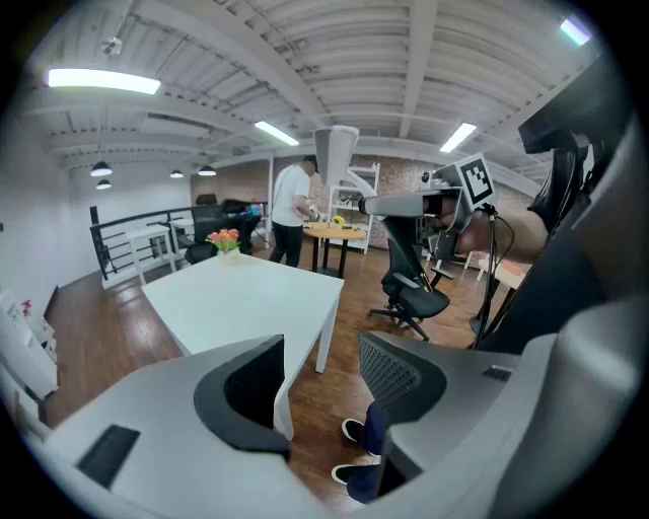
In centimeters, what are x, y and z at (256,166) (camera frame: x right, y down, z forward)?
(-220.7, -296.5, 424.6)

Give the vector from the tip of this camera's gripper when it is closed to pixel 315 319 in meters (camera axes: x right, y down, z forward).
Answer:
(-0.037, 0.148, 0.373)

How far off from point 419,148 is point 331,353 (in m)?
4.293

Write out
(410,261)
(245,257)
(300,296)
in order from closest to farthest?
(410,261) → (300,296) → (245,257)

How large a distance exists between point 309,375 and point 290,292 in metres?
0.786

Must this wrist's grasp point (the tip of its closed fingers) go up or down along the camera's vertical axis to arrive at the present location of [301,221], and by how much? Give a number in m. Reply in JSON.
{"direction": "up", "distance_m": 0.448}

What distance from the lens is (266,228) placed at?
409.2cm

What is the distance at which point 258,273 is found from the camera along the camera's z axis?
28.99 inches

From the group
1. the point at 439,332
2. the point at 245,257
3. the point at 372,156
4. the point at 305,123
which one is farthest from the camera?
the point at 372,156

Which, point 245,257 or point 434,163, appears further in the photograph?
point 434,163

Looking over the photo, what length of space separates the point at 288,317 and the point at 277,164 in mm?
4923

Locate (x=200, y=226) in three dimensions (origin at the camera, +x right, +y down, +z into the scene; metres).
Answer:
(-1.871, -0.486, 1.906)

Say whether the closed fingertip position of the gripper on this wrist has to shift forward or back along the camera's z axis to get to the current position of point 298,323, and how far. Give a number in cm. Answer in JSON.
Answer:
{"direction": "forward", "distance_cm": 35.1}

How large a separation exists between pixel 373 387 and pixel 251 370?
87 millimetres

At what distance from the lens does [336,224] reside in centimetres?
213.3

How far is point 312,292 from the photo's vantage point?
632mm

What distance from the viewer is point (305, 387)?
2.830 feet

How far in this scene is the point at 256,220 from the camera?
132.3 cm

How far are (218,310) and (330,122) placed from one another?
386.1cm

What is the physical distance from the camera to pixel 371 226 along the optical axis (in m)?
3.684

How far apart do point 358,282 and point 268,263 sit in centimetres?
170.3

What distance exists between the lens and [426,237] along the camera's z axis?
19.8 cm

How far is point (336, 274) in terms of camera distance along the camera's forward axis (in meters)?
2.450

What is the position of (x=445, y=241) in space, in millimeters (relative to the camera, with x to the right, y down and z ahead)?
(170, -24, 182)

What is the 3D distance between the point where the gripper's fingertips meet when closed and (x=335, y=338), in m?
1.374

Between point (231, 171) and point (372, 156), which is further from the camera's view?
point (231, 171)

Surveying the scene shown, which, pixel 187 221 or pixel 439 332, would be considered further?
pixel 187 221
